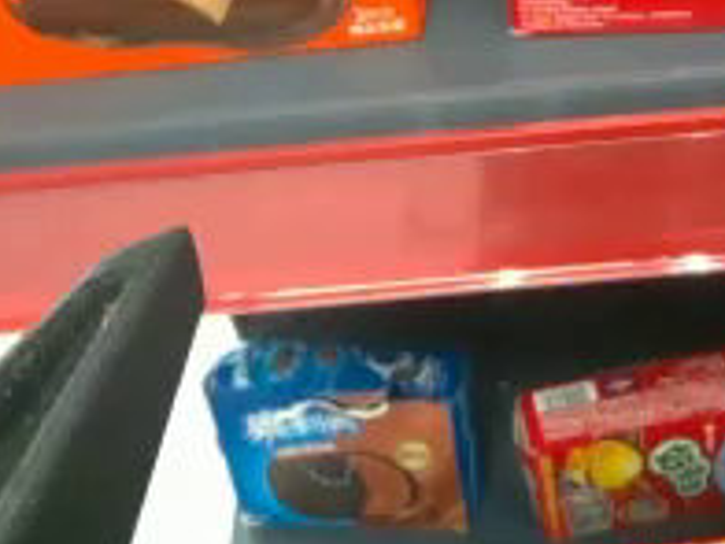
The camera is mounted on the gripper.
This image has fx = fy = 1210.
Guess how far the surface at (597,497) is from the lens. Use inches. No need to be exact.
About 21 inches.
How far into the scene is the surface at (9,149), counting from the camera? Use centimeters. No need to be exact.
27 centimeters, roughly.
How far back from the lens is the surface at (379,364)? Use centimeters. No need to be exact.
Around 54 centimeters.
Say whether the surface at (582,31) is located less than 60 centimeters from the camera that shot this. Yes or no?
yes
